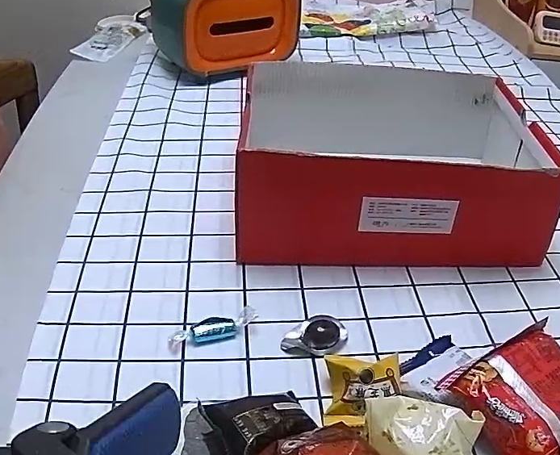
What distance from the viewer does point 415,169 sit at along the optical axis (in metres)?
0.463

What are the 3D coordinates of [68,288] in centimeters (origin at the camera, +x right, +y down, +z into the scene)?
(-18.1, 5.0, 49.3)

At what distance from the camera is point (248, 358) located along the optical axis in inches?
17.13

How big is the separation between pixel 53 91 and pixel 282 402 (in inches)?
26.27

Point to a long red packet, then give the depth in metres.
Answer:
(515,404), 0.340 metres

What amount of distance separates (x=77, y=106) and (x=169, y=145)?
0.196 metres

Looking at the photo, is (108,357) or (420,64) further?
(420,64)

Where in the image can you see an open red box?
(394, 206)

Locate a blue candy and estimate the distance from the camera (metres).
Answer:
[212, 330], 0.447 metres

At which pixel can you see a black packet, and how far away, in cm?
(261, 420), 34.8 cm

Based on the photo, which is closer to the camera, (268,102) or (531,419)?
(531,419)

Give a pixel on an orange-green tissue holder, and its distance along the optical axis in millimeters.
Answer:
(232, 25), 829 millimeters

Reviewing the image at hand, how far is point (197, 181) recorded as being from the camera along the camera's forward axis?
63.7 cm

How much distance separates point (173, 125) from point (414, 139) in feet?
0.976

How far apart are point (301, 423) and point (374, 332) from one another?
128 millimetres

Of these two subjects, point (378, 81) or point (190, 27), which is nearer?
point (378, 81)

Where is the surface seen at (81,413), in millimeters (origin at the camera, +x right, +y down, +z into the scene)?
(-140, 125, 388)

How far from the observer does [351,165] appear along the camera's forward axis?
1.518 ft

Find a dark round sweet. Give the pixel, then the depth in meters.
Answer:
(317,334), 0.449 meters

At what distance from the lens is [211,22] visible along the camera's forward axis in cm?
80.9

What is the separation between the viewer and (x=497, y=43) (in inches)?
42.87

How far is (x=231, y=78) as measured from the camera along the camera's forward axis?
87.6cm

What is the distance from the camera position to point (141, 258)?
529 millimetres
